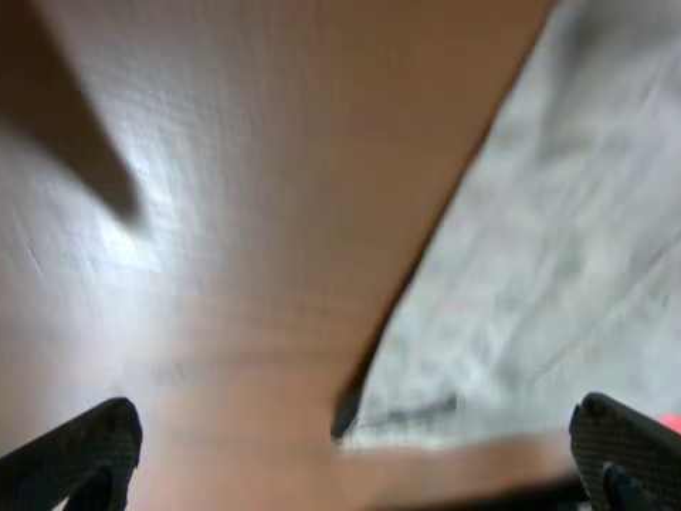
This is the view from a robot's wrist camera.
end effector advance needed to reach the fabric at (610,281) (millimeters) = 104
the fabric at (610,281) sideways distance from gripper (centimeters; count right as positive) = +11.1
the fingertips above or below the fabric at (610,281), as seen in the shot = below
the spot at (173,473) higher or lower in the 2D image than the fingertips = lower
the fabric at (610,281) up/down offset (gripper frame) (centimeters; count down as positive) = +2.5
